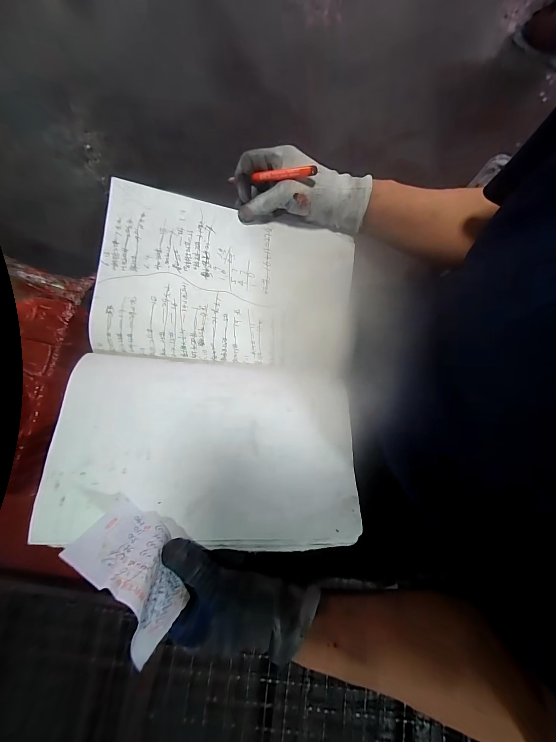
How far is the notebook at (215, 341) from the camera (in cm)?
32.1
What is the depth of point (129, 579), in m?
0.218
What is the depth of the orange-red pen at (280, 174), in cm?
33.8
